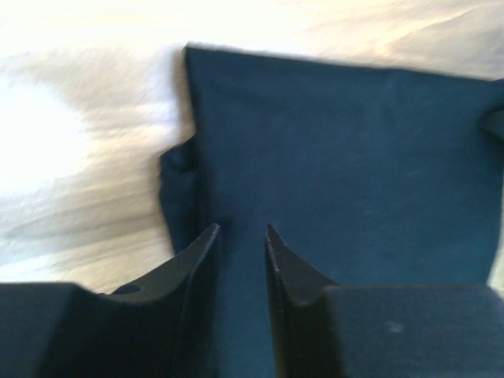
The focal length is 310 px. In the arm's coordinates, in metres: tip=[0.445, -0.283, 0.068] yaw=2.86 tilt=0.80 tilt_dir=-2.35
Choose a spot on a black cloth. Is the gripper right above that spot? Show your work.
Black cloth: pixel (372, 165)
Where the gripper would land: (224, 219)
Offset right in the picture ≈ 0.106 m
Offset up in the picture ≈ 0.025 m
Picture right, in the arm's axes = (cos(yaw), sin(yaw)) = (cos(2.86), sin(2.86)) = (-0.961, 0.278)
Picture up, in the arm's axes = (-sin(yaw), cos(yaw)) = (-0.278, -0.961)
Move = offset right × picture right + offset up × picture up = 0.106 × (-0.961, 0.278) + 0.025 × (-0.278, -0.961) = (-0.109, 0.005) m
New position = tip + move = (0.445, -0.283) + (-0.109, 0.005) = (0.336, -0.278) m
Length of the move = √((-0.109)² + 0.005²) = 0.109 m
Lined up (within 0.02 m)? 0.109 ≥ 0.02, so no
